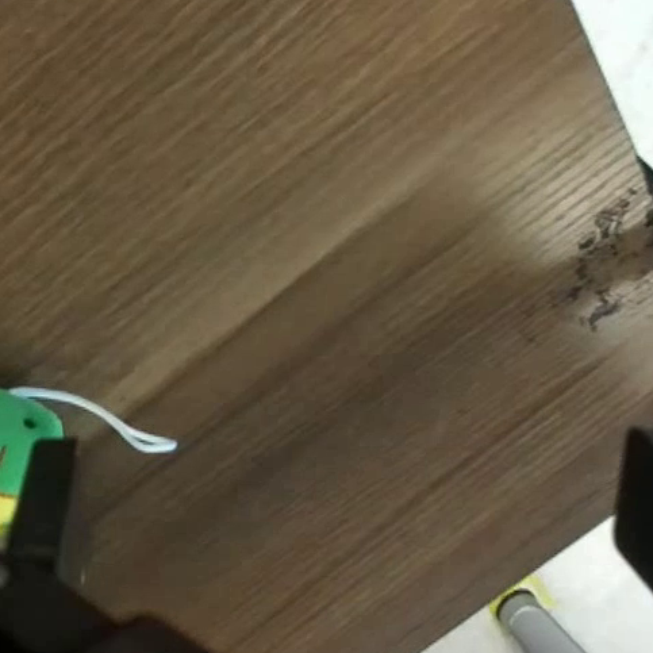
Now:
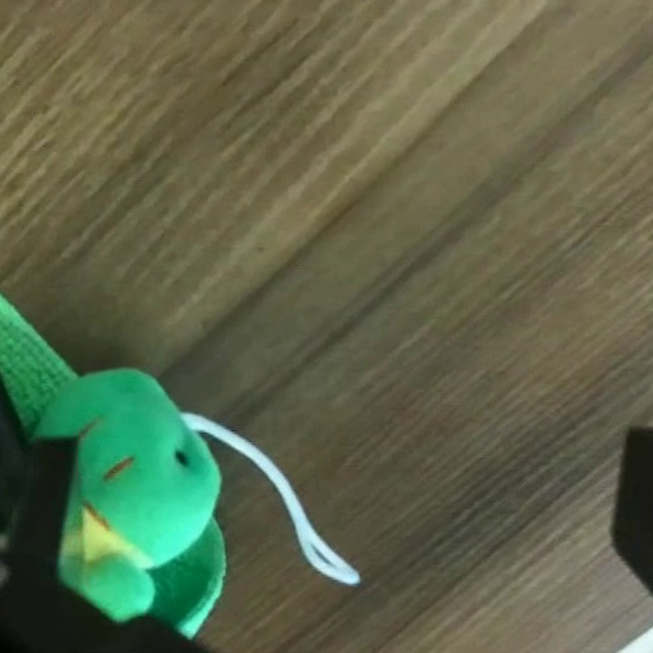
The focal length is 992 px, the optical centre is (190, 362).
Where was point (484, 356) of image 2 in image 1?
[276, 478]
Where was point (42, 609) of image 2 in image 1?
on the gripper
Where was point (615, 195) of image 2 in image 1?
[369, 377]
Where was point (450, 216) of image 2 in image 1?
[258, 384]
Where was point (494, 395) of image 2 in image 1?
[282, 505]
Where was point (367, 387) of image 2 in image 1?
[192, 495]
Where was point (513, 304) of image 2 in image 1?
[297, 444]
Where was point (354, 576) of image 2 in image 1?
hidden
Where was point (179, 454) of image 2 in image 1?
hidden
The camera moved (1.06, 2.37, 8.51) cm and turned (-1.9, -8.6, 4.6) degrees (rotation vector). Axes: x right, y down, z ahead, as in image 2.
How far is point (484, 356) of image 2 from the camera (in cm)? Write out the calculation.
In image 1: (276, 478)
Lens distortion: small
With the camera's turn undone = (276, 478) rotated by (1.9, 8.6, -4.6) degrees = (436, 434)
Shift in y = 434 - 356 = 78 px
Pixels from centre = 434 - 362 = 72 px
Depth = (focal length × move down - pixels from centre × move ahead) / shift = (992 × 2.37 - 72 × 8.51) / 78 = (2351.04 - 612.72) / 78 = 1738.32 / 78 = 22.3 cm
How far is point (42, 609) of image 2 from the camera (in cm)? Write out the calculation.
In image 1: it moves with the camera, so can't triangulate
Depth by eye ≈ 11.0 cm
